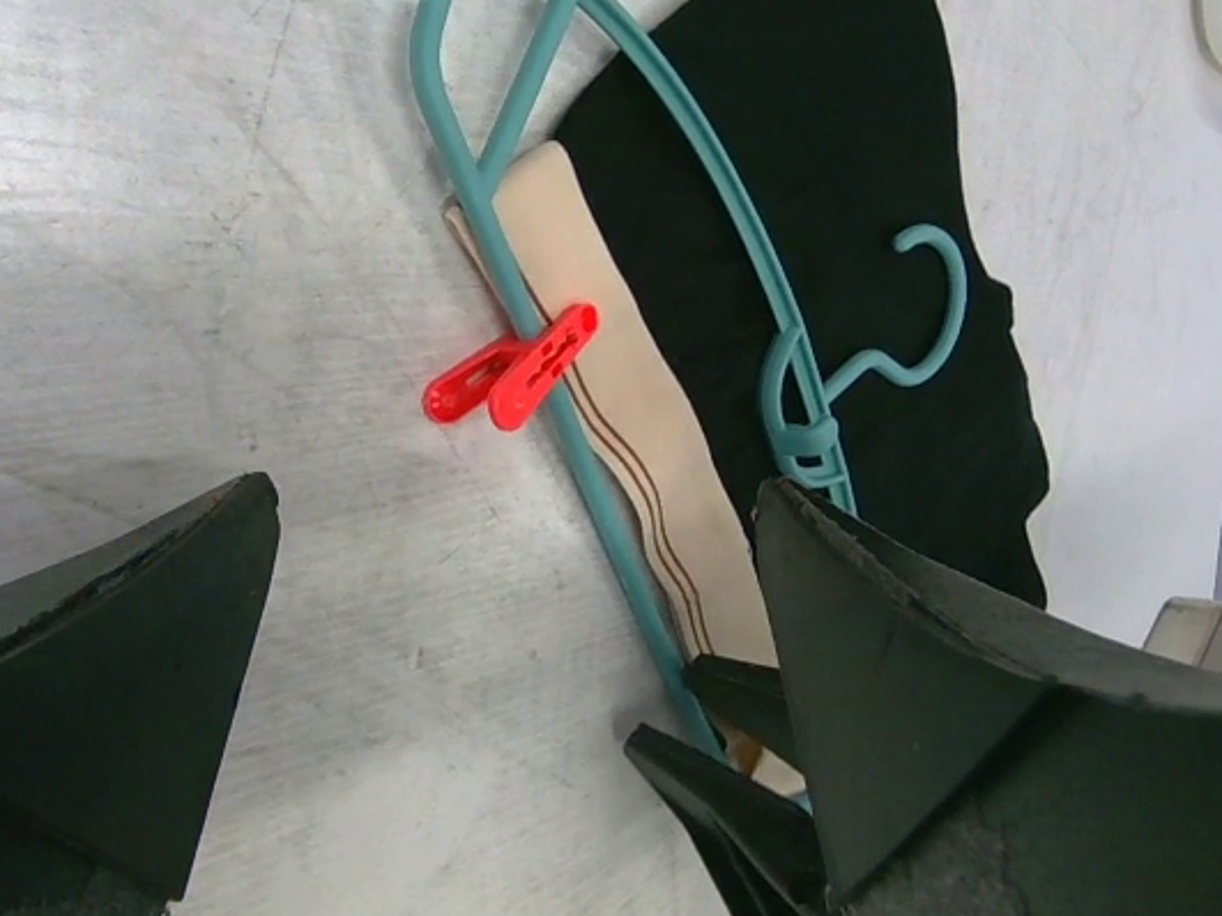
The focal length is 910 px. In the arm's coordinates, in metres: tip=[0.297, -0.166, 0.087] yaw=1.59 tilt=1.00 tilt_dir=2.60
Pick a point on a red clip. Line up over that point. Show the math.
Red clip: at (512, 373)
Going straight down, the gripper lands at: (328, 440)
Offset right in the picture ≈ 0.042 m
Offset up in the picture ≈ 0.014 m
Picture right, in the arm's axes = (cos(yaw), sin(yaw)) = (cos(1.59), sin(1.59)) = (-0.019, 1.000)
Picture up, in the arm's axes = (-sin(yaw), cos(yaw)) = (-1.000, -0.019)
Move = offset right · picture right + offset up · picture up = 0.042 · (-0.019, 1.000) + 0.014 · (-1.000, -0.019) = (-0.015, 0.042) m
New position = tip + move = (0.297, -0.166) + (-0.015, 0.042) = (0.282, -0.124) m
Distance to move = √((-0.015)² + 0.042²) = 0.045 m
Lined up to begin with (within 0.02 m)? 0.045 ≥ 0.02, so no
